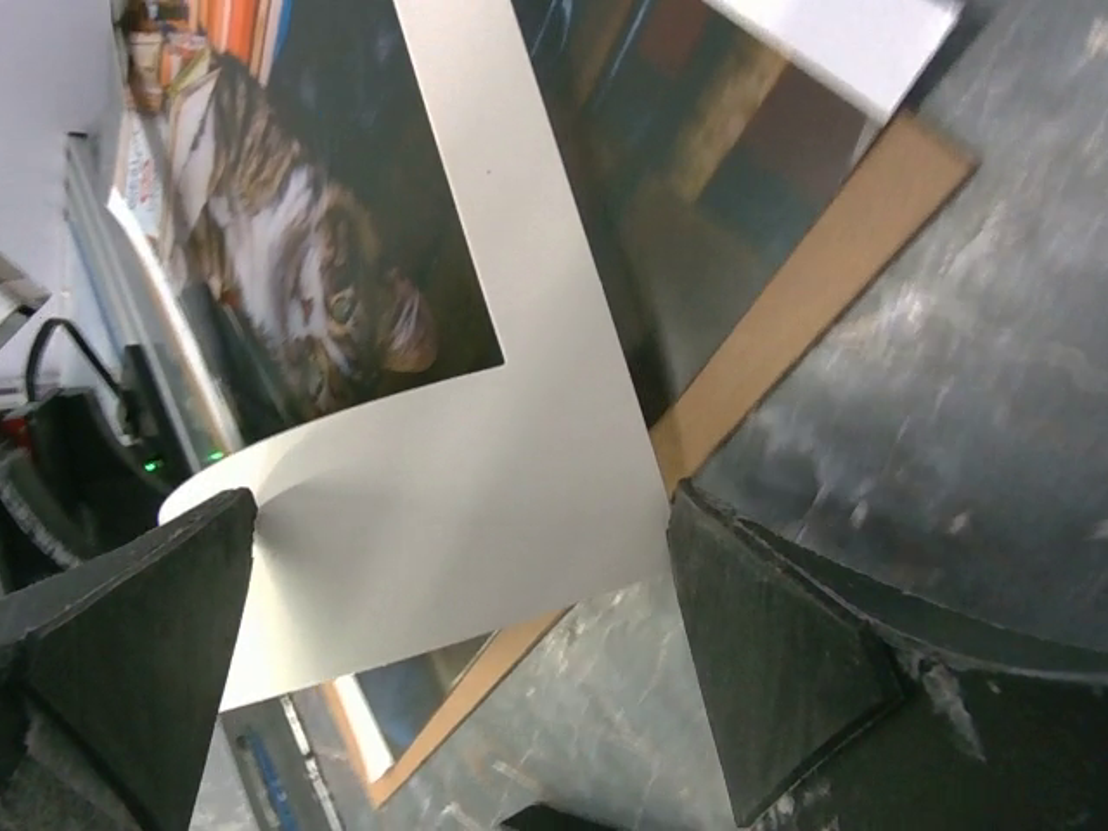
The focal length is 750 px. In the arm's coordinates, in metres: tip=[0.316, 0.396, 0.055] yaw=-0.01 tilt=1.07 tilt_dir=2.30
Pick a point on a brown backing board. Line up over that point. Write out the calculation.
Brown backing board: at (911, 172)
Going straight down, the gripper lands at: (459, 502)
Error right in the image ≈ 0.062 m
Error up in the image ≈ 0.061 m
Image right, in the arm's axes = (cos(yaw), sin(yaw)) = (cos(-0.01), sin(-0.01)) = (1.000, -0.010)
Image up, in the arm's axes = (-sin(yaw), cos(yaw)) = (0.010, 1.000)
Move = error right × image right + error up × image up = 0.062 × (1.000, -0.010) + 0.061 × (0.010, 1.000) = (0.063, 0.060) m
Goal = tip + move = (0.316, 0.396) + (0.063, 0.060) = (0.379, 0.456) m
Length of the move = √(0.063² + 0.060²) = 0.087 m
Lined up already (within 0.02 m)? 0.087 ≥ 0.02, so no
